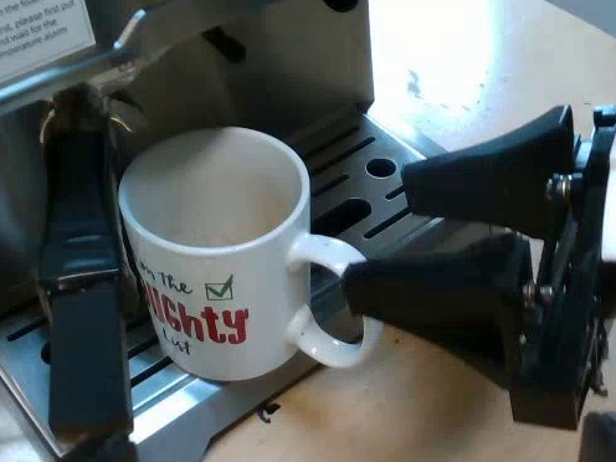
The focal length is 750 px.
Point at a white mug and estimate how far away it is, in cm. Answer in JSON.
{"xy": [214, 201], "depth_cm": 35.0}
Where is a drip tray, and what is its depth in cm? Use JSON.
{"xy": [354, 160], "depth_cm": 47.8}
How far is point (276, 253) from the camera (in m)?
0.313
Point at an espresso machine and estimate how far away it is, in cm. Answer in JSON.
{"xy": [54, 87], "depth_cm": 23.2}
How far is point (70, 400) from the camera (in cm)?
20.3
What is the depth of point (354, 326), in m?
0.431
